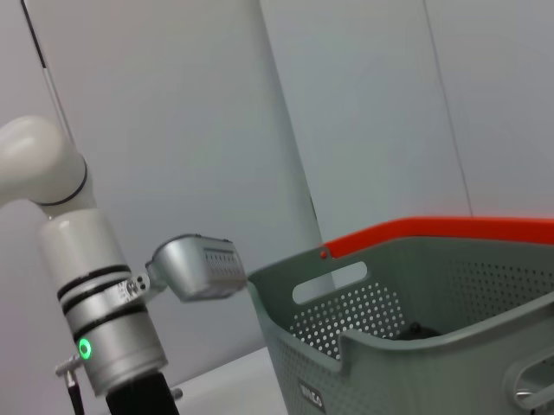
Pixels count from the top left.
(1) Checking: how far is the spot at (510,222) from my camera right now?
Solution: Its depth is about 55.1 cm.
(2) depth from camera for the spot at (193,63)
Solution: Somewhere near 86.4 cm.
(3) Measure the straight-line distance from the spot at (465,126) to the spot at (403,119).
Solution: Best guess: 10.5 cm.
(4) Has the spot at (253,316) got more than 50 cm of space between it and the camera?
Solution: Yep.
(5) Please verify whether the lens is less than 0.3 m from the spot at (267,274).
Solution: Nope.
